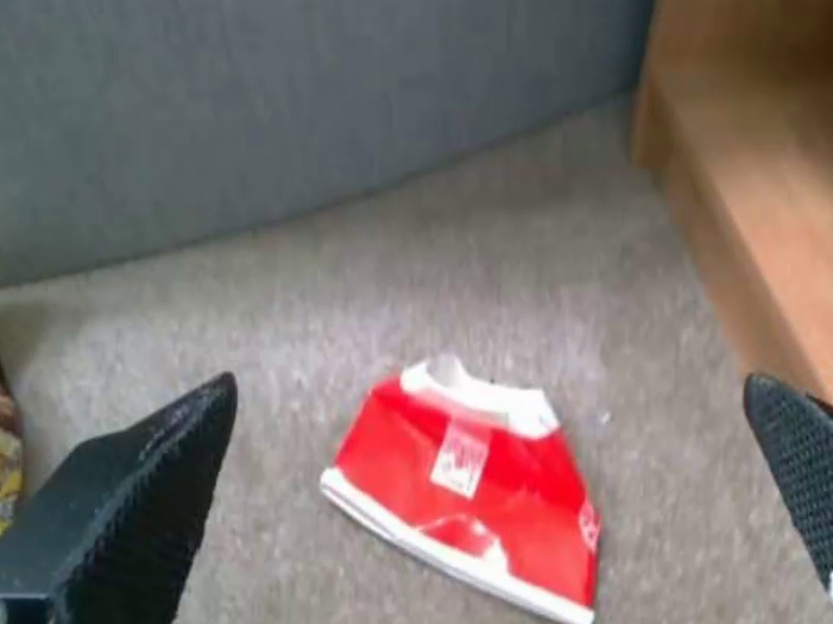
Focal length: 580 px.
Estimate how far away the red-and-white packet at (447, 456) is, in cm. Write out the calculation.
Physical span ≈ 15.2 cm
Endpoints: (361, 410), (597, 537)
Span in the image = √((597 − 361)² + (537 − 410)²) = 268 px
Depth = focal length × physical span ÷ span in the image = 580 × 15.2 ÷ 268 = 32.9 cm
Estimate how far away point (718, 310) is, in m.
0.414
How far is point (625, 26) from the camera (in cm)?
47.4
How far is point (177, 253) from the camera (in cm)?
47.0
